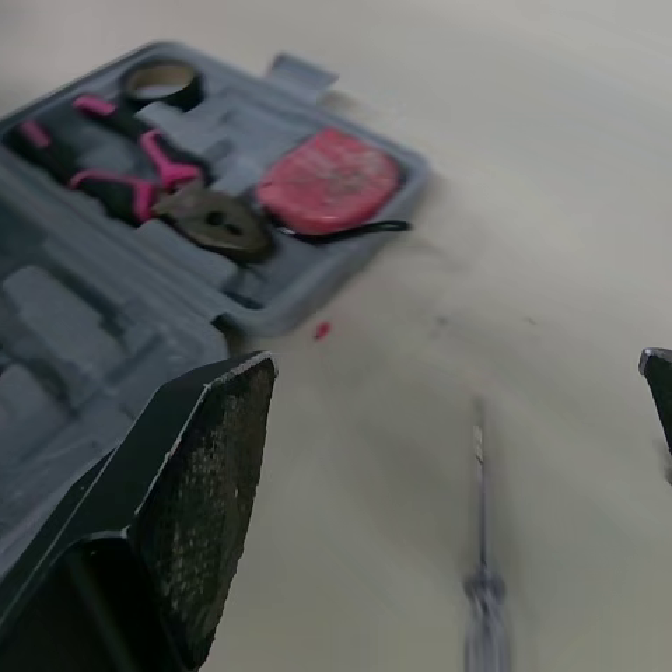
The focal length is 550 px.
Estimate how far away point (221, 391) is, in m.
0.076
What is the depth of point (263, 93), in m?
0.299
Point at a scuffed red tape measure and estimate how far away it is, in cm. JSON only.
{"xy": [326, 188], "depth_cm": 24.9}
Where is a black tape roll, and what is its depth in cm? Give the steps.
Position in the image: (174, 83)
Opposite edges: (120, 82), (201, 86)
Size in pixels = √((201 - 120)² + (86 - 82)²) = 81 px
Real size ≈ 4.4 cm
Depth = focal length × real size / size in pixels = 550 × 4.4 / 81 = 29.9 cm
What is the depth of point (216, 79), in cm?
31.1
